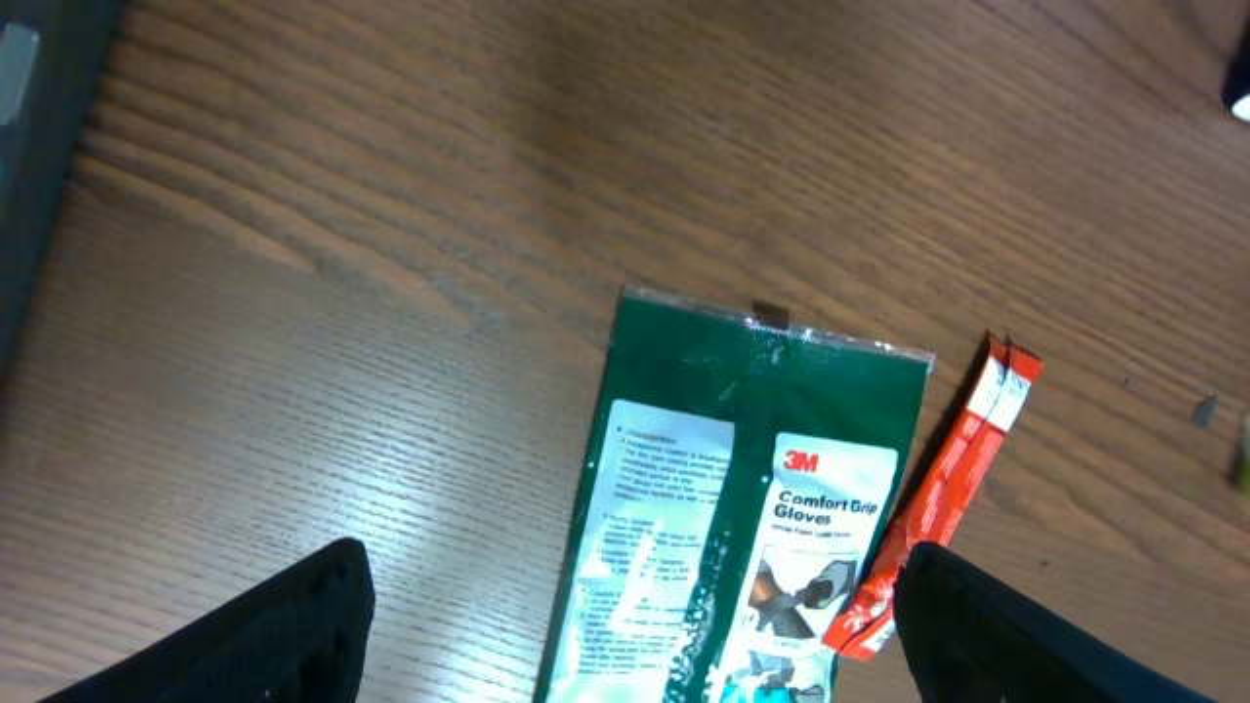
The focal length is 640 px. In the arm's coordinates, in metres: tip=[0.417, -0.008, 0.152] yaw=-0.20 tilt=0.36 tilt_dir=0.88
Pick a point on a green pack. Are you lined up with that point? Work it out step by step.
Green pack: pixel (756, 413)
Spot straight below the gripper: (557, 379)
Offset right in the image ≈ 0.079 m
Offset up in the image ≈ -0.014 m
Image right, in the arm's axes = (cos(yaw), sin(yaw)) = (cos(-0.20), sin(-0.20)) = (0.980, -0.199)
Image up, in the arm's axes = (-sin(yaw), cos(yaw)) = (0.199, 0.980)
Move = offset right * image right + offset up * image up = 0.079 * (0.980, -0.199) + (-0.014) * (0.199, 0.980) = (0.075, -0.029) m
Goal = tip + move = (0.417, -0.008) + (0.075, -0.029) = (0.492, -0.037) m
Length of the move = sqrt(0.075^2 + (-0.029)^2) = 0.080 m
Lined up (within 0.02 m)? 0.080 >= 0.02, so no
